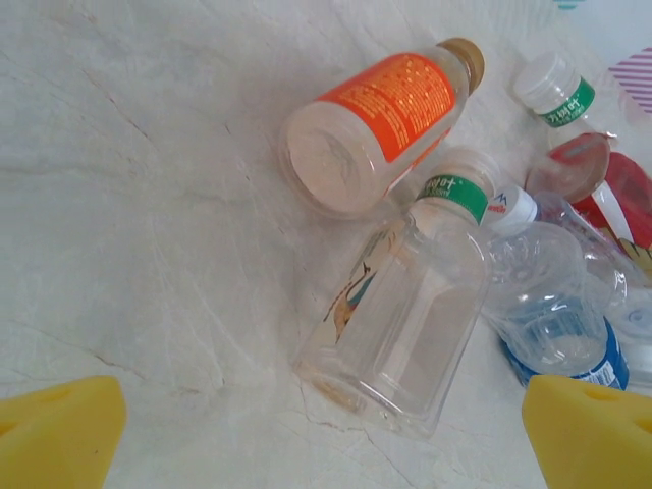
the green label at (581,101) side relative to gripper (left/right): right
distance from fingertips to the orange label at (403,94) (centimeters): 15
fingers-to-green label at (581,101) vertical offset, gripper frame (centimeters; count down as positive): -4
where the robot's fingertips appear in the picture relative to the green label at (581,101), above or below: below
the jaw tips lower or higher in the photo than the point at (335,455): higher
